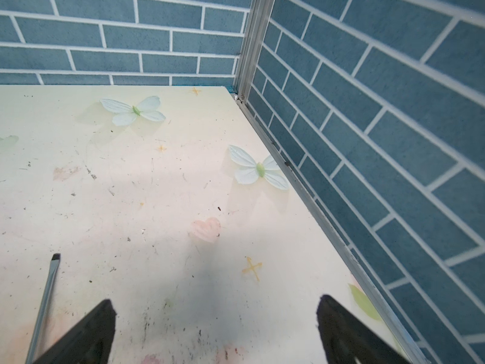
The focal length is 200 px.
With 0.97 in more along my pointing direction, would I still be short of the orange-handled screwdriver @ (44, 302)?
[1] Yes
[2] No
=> [1] Yes
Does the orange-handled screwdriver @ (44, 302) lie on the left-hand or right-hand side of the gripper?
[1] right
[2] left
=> [2] left
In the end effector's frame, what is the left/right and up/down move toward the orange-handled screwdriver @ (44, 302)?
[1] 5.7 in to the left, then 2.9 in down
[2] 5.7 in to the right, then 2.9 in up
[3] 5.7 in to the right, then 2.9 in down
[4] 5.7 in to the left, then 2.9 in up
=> [1] 5.7 in to the left, then 2.9 in down
